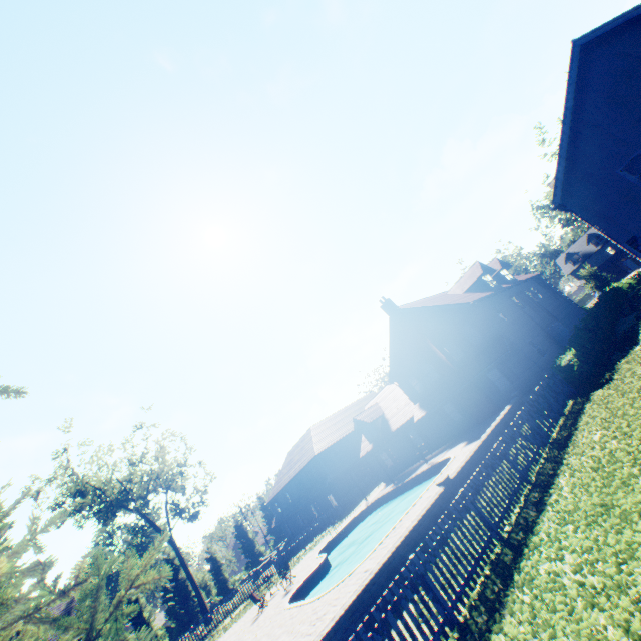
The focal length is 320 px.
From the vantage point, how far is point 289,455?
53.7 metres

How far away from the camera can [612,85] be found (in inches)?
553

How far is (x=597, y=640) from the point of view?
396 cm

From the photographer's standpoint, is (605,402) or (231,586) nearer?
(605,402)

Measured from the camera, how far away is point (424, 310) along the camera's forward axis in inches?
1043

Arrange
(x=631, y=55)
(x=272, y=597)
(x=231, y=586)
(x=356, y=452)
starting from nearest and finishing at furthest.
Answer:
(x=631, y=55) < (x=272, y=597) < (x=356, y=452) < (x=231, y=586)

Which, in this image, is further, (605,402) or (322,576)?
(322,576)

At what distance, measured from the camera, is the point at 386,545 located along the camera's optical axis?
1351cm

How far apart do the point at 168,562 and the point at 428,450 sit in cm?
4530

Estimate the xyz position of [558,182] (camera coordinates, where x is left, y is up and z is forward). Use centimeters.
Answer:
(-1159, 671, 1562)

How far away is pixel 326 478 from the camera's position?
39.8 metres

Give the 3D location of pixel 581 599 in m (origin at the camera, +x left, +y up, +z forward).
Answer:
(-3.74, -4.00, 4.59)

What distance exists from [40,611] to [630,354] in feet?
61.6

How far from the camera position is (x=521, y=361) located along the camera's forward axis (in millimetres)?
22047

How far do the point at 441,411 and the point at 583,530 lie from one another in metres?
22.4

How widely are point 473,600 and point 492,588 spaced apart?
466 mm

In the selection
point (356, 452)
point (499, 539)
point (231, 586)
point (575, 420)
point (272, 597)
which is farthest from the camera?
point (231, 586)

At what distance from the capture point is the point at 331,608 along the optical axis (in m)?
11.4

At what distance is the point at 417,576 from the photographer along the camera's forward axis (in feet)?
20.5

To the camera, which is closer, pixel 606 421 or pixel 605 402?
pixel 606 421

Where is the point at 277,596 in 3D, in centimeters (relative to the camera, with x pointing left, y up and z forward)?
(265, -1716, 1994)

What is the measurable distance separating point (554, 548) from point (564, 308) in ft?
113

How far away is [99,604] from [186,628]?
61.4m
